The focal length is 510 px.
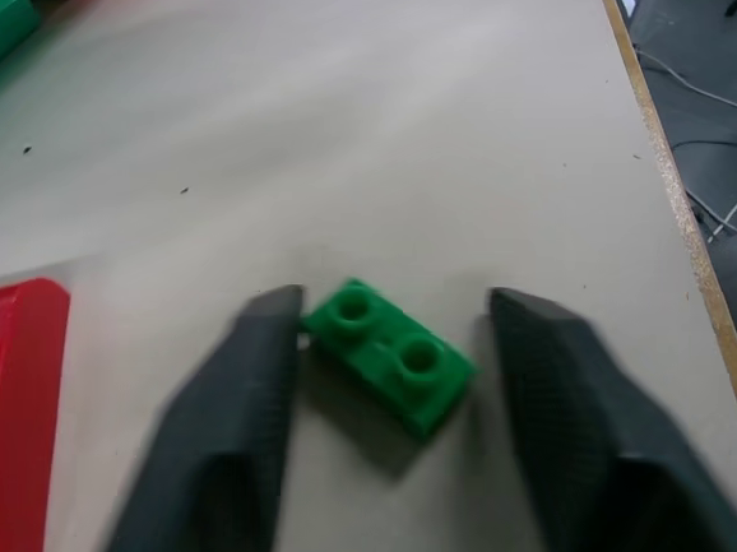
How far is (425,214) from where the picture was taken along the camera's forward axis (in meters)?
0.13

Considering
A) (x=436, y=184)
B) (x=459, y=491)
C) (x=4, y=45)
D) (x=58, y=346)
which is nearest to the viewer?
(x=459, y=491)

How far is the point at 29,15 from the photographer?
0.22 metres

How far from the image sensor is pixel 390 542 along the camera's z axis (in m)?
0.08

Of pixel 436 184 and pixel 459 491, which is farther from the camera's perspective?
pixel 436 184

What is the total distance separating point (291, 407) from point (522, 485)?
4.5 cm

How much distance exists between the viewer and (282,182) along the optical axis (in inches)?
5.72

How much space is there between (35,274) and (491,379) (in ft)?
0.40

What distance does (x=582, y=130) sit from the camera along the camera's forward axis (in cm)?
14.8

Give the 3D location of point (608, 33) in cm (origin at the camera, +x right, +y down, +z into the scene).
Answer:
(8.7, -8.8, 18.2)

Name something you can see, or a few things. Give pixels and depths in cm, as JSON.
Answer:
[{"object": "small green block", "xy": [390, 356], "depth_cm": 9.5}]

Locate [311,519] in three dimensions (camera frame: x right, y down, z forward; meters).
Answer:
(-0.010, 0.043, 0.087)

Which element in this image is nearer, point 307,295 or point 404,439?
point 404,439

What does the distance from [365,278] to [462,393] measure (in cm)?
3.7

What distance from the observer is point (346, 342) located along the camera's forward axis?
9.8cm

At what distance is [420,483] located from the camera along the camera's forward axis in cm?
9.1

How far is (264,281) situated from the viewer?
123 millimetres
